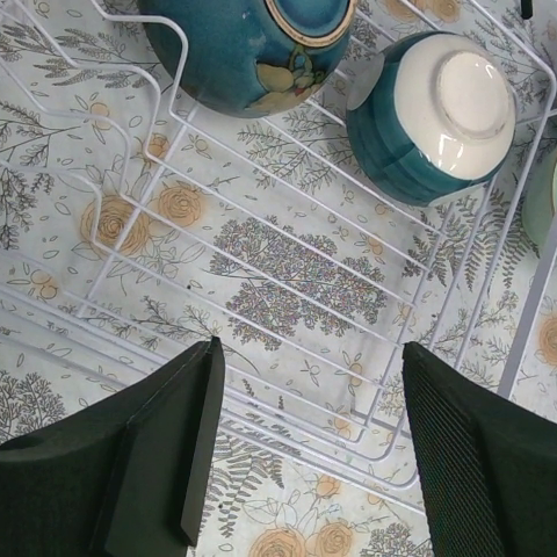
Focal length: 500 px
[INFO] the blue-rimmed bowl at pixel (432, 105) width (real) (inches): 4.1
